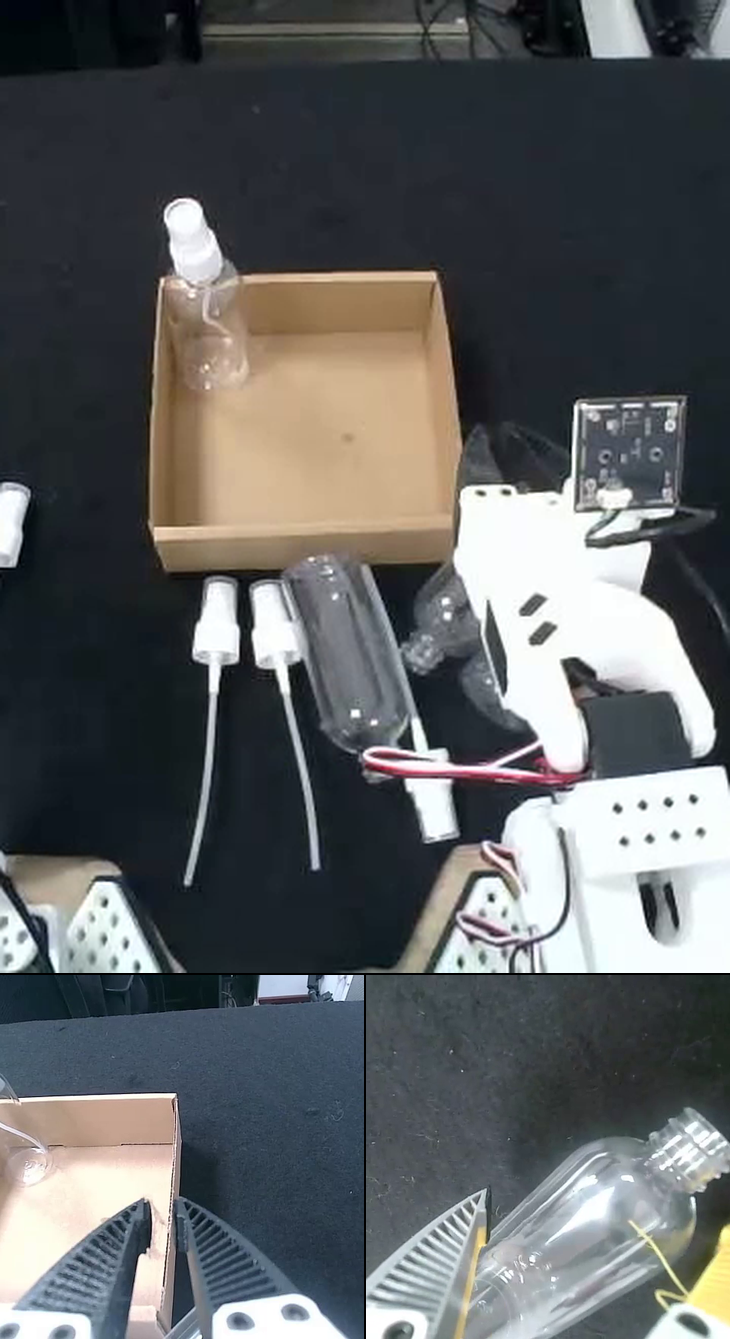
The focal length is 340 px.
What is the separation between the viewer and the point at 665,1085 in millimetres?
112

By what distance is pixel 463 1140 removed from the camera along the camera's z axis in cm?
14.7

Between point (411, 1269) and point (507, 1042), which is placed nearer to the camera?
point (411, 1269)

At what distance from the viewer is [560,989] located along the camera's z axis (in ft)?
0.37

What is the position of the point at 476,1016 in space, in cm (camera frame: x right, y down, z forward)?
(-2.6, -5.2, 12.6)

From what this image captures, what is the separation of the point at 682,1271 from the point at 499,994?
0.12 metres

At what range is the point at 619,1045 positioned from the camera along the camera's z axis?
0.370ft

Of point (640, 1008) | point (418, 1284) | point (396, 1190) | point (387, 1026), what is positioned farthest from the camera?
point (396, 1190)

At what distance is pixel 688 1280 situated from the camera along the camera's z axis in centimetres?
13.2

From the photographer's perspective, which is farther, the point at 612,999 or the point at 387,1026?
the point at 387,1026

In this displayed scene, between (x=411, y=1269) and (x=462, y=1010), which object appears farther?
(x=462, y=1010)

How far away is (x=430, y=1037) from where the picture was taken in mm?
135

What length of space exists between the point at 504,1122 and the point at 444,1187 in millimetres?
48

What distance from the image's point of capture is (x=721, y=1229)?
12.2cm

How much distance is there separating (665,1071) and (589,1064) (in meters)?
0.02

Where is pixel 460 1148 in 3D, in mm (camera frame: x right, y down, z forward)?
(-38, -4, 149)

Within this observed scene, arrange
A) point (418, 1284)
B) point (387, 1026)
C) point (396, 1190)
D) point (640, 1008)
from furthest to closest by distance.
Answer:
1. point (396, 1190)
2. point (387, 1026)
3. point (640, 1008)
4. point (418, 1284)

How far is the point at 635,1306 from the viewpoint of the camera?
0.14 m

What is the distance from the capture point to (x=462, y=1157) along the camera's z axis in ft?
0.49

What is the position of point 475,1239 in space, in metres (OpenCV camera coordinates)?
(-0.023, 0.026, 0.109)

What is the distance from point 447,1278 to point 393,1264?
16 mm

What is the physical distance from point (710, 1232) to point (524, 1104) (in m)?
0.08

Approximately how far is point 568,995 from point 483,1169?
7.7 centimetres
